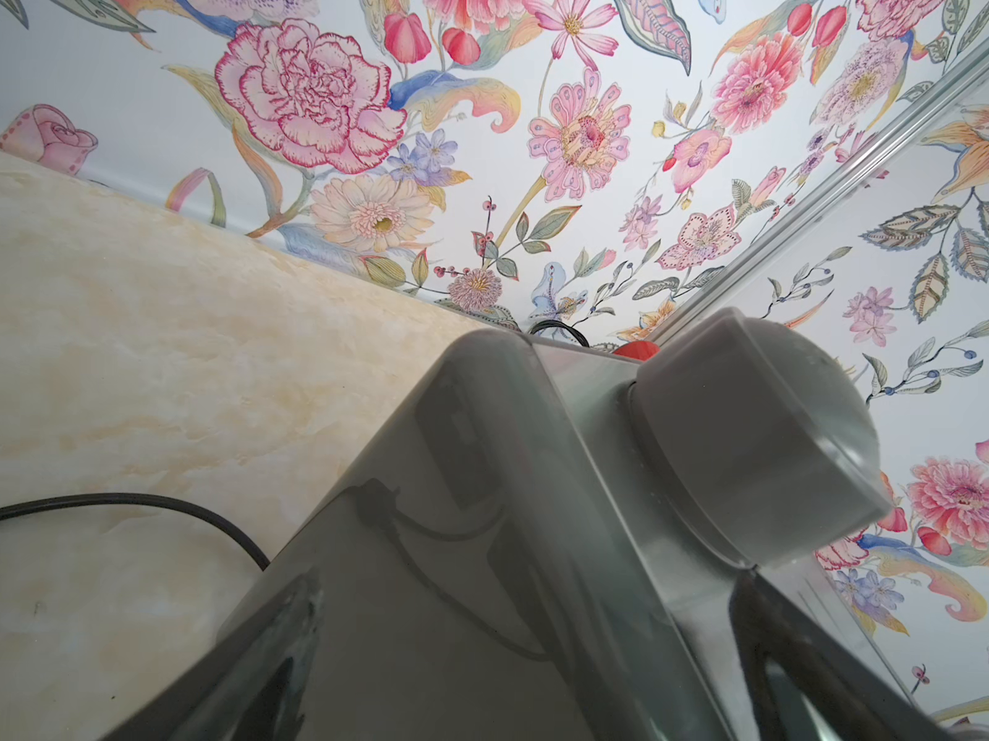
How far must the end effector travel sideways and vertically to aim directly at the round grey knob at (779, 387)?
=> 68 mm to the right / 31 mm up
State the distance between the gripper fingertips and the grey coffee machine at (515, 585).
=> 4 mm
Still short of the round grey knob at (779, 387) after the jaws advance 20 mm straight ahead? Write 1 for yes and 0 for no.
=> 1
